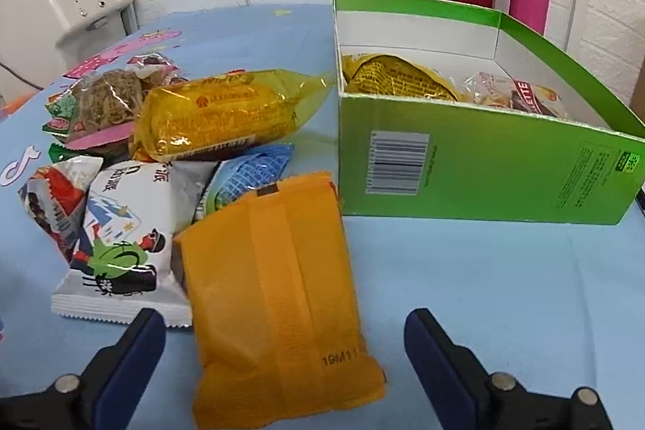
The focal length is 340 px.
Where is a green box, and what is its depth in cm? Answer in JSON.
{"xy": [490, 162], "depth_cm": 13.6}
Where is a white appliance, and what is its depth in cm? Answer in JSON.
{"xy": [61, 8], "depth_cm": 46.4}
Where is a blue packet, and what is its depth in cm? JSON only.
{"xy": [248, 173], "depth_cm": 15.8}
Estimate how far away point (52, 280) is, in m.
0.164
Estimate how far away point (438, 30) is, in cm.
32.0
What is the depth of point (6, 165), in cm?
27.2
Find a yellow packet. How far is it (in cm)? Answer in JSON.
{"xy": [226, 115], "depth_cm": 15.8}
